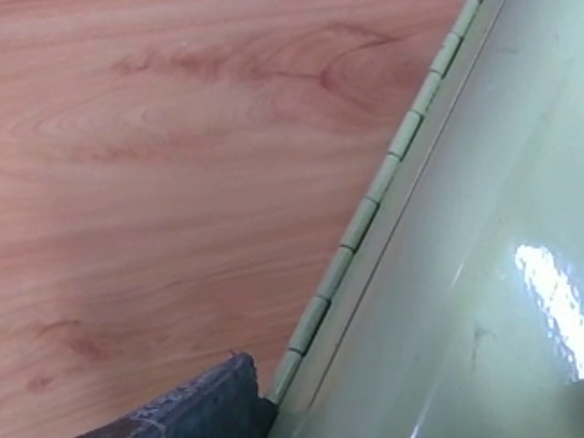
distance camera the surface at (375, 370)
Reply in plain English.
13.1 centimeters from the camera.
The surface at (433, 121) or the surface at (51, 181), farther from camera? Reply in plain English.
The farther one is the surface at (51, 181).
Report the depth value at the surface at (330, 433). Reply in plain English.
The surface at (330, 433) sits about 12.8 centimeters away.
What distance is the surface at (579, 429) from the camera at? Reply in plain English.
Looks like 13.6 centimeters.
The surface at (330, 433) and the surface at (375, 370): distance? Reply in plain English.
Roughly 1.3 centimeters in a straight line.
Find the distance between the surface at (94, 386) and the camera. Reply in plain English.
It's 32.2 centimeters away.
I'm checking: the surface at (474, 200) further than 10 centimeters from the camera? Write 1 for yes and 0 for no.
1
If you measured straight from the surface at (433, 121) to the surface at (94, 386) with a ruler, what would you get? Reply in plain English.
Around 21.3 centimeters, point to point.
